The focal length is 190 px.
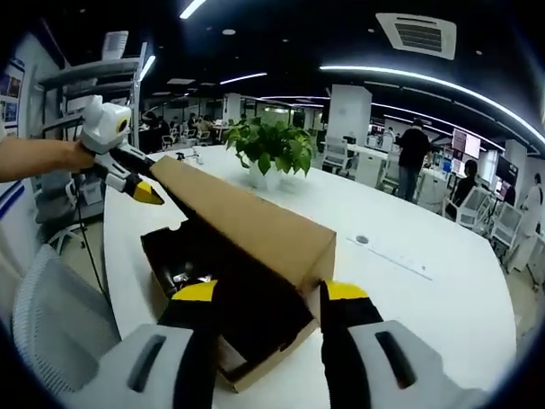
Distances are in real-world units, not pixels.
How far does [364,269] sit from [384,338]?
0.399 metres

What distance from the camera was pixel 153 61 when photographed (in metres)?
3.002

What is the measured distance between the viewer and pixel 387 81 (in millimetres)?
3418

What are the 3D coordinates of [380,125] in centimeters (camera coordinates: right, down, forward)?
(348.7, -251.4, 499.1)

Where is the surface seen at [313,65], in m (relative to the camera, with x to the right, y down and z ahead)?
(0.997, -3.268, 3.496)

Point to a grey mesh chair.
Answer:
(56, 320)

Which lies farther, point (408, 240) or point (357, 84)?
point (357, 84)

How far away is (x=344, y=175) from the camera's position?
3.263 m

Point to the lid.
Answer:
(250, 226)

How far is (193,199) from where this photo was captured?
0.153m

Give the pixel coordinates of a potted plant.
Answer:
(272, 145)

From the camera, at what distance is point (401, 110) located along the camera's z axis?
4.292 metres

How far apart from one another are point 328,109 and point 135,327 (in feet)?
20.648

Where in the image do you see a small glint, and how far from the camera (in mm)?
(182, 273), 300 mm

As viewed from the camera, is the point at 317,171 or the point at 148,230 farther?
the point at 317,171

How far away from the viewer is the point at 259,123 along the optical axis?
649 millimetres

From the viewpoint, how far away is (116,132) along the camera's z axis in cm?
19.3

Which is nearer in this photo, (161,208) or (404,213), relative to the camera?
(161,208)

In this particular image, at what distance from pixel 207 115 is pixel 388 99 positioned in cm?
616.7

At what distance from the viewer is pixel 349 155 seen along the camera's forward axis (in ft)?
10.432

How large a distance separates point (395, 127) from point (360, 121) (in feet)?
4.240
